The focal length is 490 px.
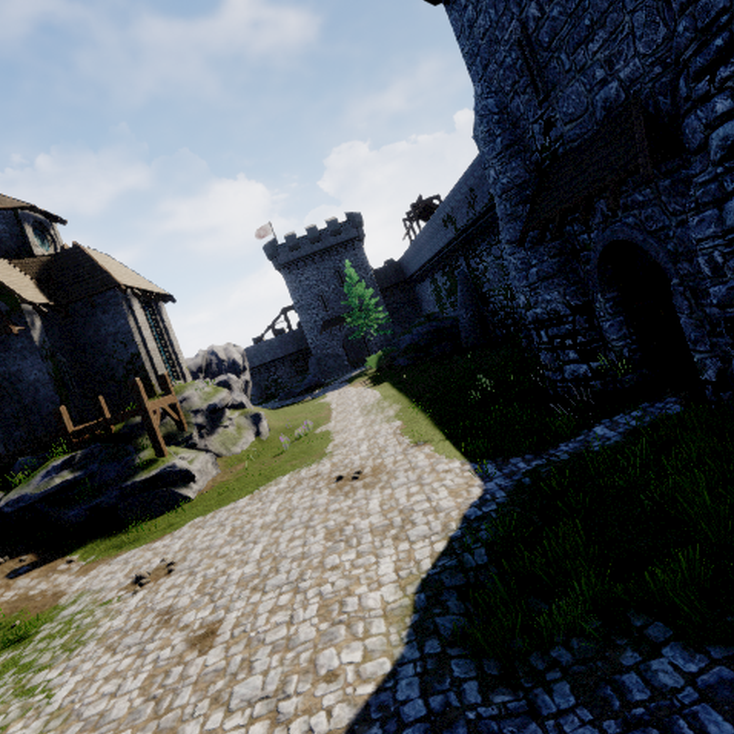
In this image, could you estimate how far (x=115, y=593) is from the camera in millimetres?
12053

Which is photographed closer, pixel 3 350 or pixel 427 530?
pixel 427 530

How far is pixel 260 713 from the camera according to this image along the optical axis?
243 inches

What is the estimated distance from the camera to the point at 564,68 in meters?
10.8

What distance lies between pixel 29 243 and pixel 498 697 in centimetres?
2899

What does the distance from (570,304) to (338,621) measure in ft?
35.2

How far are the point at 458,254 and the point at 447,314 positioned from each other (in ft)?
38.8

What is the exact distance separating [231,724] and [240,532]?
23.1ft

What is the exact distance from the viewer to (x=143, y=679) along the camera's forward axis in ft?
25.8

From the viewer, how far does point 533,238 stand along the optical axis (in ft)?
47.5

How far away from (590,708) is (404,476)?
25.1 feet

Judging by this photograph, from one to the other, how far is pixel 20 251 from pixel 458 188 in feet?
78.4

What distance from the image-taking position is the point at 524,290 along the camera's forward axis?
50.4 feet

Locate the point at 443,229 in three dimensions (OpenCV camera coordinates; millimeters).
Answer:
(5584, -10149, 35152)

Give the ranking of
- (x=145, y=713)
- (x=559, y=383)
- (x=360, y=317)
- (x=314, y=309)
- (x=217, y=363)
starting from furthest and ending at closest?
(x=314, y=309) > (x=360, y=317) > (x=217, y=363) > (x=559, y=383) > (x=145, y=713)

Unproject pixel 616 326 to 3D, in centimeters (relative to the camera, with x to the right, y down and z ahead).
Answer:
(673, -114, 1308)

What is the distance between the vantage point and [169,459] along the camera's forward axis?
1926 cm

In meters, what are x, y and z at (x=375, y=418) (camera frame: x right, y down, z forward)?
(0.39, 2.17, 21.77)

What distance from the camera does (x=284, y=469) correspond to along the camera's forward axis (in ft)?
59.6

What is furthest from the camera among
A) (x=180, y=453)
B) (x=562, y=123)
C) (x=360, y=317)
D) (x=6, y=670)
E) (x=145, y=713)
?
(x=360, y=317)

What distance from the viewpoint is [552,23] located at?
10580 mm

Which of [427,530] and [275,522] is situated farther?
[275,522]
